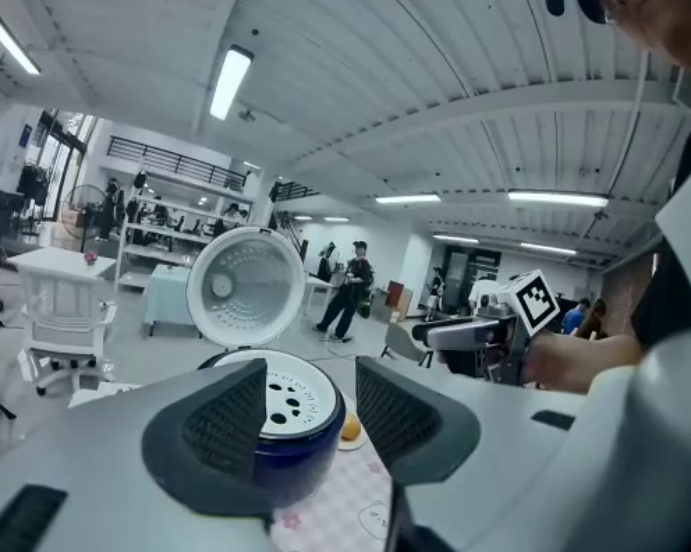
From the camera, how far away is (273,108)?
208.0 centimetres

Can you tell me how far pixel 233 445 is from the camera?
63 millimetres

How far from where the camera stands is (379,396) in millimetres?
84

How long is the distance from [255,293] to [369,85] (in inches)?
87.51

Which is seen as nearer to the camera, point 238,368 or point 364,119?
point 238,368

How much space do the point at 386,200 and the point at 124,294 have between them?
436.7 cm

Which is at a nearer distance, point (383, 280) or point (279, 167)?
point (279, 167)

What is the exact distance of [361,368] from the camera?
3.86 inches

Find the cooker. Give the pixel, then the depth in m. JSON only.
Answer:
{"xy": [290, 441], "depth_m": 0.235}

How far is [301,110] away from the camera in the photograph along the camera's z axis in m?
2.117

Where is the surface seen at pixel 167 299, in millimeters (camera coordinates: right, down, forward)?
(-1672, 258, 1589)

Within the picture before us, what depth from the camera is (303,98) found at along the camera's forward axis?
6.137ft

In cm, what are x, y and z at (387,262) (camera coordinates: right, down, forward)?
(101.6, -30.6, 506.4)

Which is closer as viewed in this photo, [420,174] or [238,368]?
[238,368]

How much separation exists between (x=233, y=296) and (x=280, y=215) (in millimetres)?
5114

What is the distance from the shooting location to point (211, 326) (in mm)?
363

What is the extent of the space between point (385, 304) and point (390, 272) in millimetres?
794

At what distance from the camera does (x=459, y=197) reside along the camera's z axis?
11.673 ft
